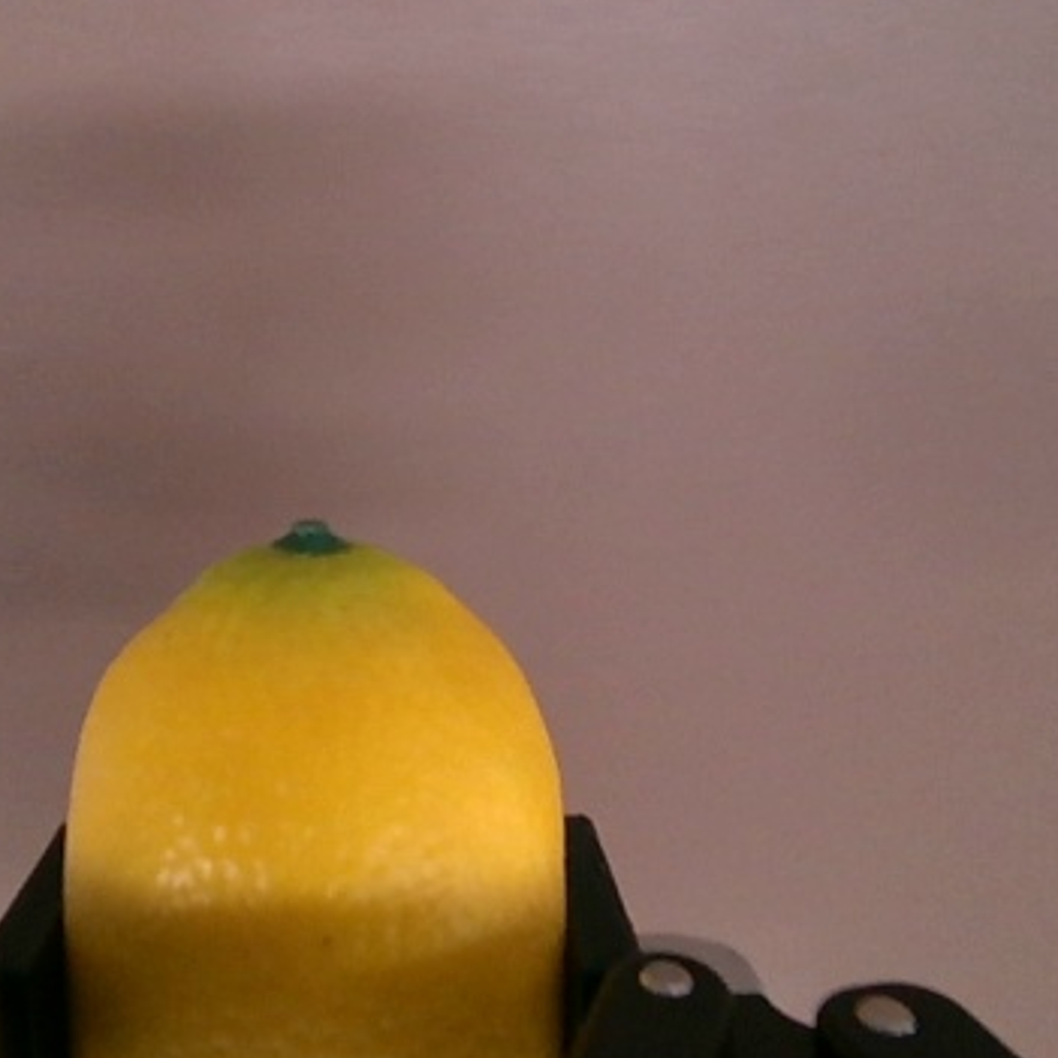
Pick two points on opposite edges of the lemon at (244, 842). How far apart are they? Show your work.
True span ≈ 5.5 cm
Opposite edges: (67, 842), (562, 842)
Span in pixels = 562 - 67 = 495 px
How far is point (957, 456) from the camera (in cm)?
38.8
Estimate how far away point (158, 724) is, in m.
0.125
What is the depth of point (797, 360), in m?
0.378
